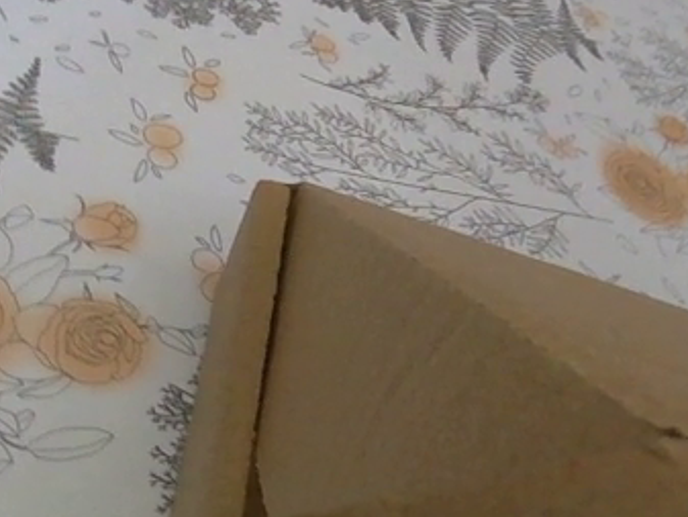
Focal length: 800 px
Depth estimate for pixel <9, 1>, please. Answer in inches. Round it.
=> 11 in
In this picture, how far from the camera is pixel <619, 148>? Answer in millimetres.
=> 370 mm
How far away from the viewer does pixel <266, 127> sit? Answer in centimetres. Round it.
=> 29 cm
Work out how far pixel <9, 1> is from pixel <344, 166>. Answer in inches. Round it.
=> 5 in
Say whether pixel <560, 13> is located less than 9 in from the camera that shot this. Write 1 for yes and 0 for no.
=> 0
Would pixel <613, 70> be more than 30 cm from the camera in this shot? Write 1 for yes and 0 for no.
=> 1
